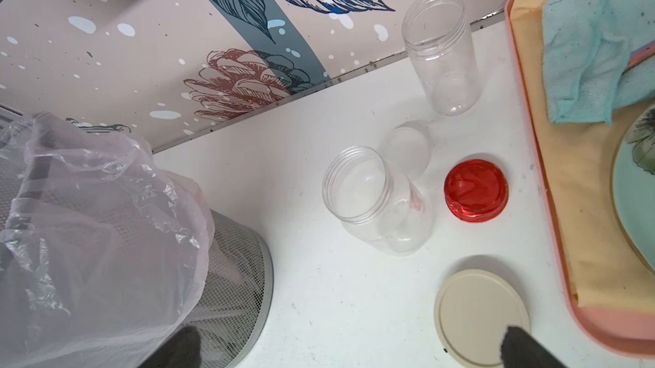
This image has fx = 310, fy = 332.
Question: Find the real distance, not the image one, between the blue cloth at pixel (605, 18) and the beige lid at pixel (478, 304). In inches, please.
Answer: about 11.6 in

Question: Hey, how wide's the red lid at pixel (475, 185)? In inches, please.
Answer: about 2.4 in

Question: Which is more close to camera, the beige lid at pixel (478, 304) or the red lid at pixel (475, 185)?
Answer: the beige lid

